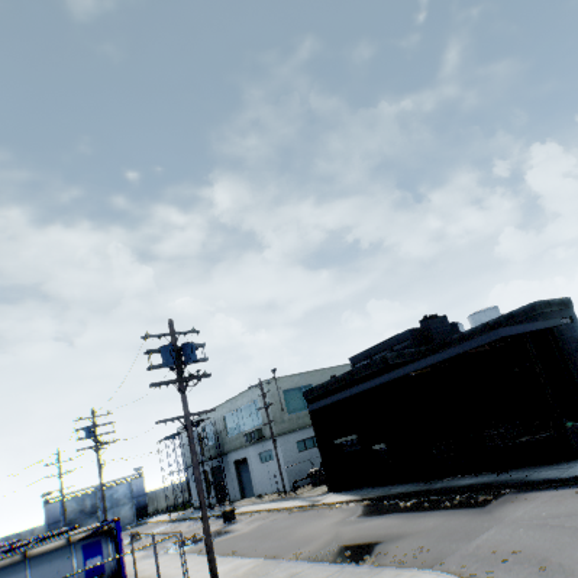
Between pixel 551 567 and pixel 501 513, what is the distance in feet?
17.9

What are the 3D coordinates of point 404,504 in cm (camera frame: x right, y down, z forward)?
(557, 1018, 2125)

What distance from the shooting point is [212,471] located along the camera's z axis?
56.5 metres

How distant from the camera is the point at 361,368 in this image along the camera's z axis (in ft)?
94.0

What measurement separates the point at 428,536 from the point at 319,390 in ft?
58.4

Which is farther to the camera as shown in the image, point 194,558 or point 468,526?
point 194,558

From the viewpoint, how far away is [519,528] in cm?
1276

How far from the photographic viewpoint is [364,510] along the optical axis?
2313 centimetres

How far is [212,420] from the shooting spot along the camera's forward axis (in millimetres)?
54972

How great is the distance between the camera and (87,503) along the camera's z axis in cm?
6516

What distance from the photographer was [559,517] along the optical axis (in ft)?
40.6

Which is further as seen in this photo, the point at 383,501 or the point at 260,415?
the point at 260,415

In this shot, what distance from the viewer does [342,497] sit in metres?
28.4

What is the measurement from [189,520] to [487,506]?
38431mm

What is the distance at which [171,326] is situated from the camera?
19756 mm

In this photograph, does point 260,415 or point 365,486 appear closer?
point 365,486

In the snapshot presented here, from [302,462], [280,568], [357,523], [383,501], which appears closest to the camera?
[280,568]

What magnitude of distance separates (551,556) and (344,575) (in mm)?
5909

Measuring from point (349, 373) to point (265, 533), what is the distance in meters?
10.1

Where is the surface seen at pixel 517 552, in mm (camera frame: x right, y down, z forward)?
(5821, 6699, 11048)

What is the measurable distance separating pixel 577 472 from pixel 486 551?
21.0 ft

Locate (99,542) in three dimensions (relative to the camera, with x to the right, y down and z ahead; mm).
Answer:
(-8271, 11549, 22743)

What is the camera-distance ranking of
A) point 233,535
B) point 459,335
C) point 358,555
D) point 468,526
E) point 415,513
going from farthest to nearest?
point 233,535
point 459,335
point 415,513
point 358,555
point 468,526
